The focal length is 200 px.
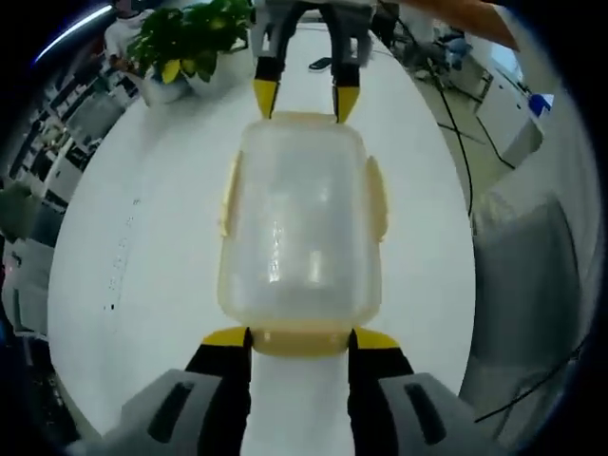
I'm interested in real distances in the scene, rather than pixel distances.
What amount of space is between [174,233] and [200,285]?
0.10 m

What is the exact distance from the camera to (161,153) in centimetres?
34.2

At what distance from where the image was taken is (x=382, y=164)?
0.28 metres

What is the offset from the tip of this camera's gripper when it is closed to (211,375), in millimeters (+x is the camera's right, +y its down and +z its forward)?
(-32, 3, -67)

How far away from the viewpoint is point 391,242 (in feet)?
0.78

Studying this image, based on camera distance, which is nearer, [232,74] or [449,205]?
[449,205]

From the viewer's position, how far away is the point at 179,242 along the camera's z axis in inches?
10.20

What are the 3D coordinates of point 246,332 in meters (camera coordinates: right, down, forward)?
(-0.030, 0.053, 0.097)

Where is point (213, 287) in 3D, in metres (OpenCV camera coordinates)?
(-0.113, 0.066, 0.233)

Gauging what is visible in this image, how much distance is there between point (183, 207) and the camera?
28.0 cm

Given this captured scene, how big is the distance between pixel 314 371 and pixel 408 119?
46.9 cm

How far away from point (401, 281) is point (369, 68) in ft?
1.97

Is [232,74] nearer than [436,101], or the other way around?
[232,74]

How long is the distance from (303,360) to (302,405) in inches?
2.48

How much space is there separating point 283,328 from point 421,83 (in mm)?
3028

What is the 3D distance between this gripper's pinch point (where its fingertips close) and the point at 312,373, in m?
0.13

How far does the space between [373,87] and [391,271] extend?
17.28 inches

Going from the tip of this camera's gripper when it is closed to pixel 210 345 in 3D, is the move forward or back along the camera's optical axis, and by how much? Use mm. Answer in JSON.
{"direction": "back", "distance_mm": 45}

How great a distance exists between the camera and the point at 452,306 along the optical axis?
199mm

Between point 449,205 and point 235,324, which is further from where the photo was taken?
point 449,205

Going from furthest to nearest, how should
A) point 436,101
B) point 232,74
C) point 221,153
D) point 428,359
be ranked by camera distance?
point 436,101 → point 232,74 → point 221,153 → point 428,359

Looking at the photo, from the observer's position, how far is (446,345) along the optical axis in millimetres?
182

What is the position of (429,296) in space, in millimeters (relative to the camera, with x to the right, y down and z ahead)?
(163, 78, 208)

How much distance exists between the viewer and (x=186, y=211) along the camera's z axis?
27.7 centimetres

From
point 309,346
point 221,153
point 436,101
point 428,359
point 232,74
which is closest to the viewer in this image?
point 309,346

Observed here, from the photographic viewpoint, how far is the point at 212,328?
0.703ft

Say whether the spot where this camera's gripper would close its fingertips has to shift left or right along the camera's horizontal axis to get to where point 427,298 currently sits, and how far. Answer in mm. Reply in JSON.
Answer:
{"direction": "right", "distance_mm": 160}
